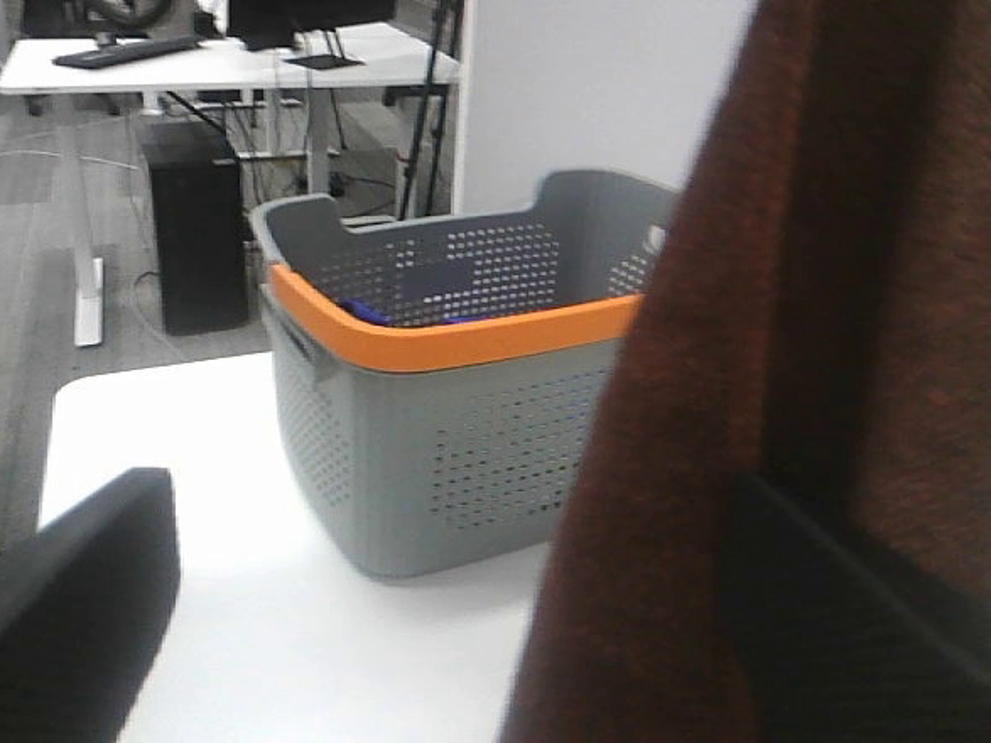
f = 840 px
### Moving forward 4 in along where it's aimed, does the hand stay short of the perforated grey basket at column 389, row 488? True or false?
True

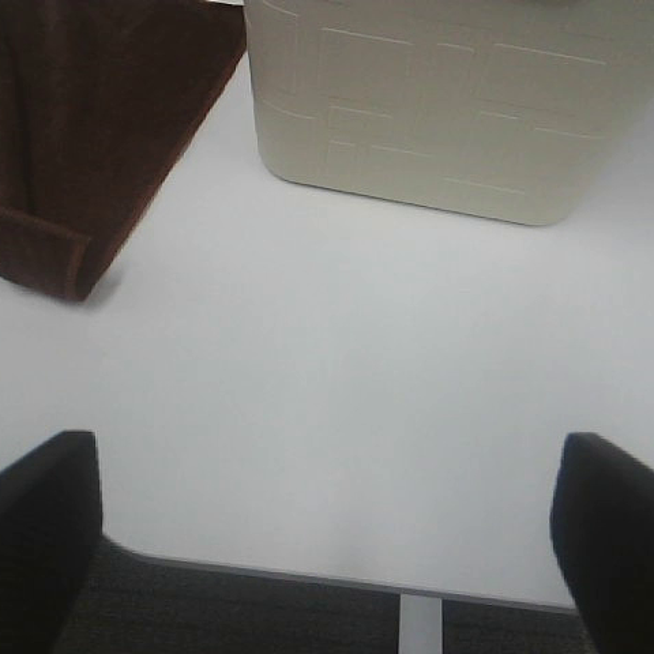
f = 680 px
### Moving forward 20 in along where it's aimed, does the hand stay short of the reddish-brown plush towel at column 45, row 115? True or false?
False

